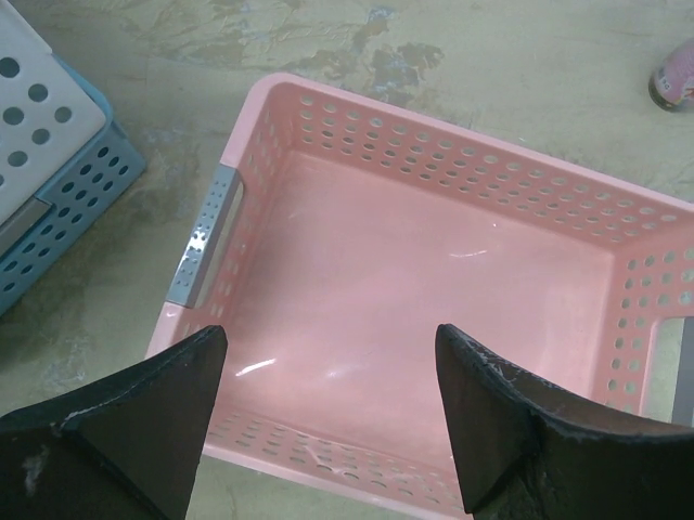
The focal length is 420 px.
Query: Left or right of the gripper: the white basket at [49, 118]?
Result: left
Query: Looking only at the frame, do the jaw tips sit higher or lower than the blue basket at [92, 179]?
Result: lower
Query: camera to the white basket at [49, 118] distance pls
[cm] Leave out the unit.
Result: 19.7
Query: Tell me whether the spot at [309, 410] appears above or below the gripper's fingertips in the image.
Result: below
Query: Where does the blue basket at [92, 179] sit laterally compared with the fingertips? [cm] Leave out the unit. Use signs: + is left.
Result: 15.5
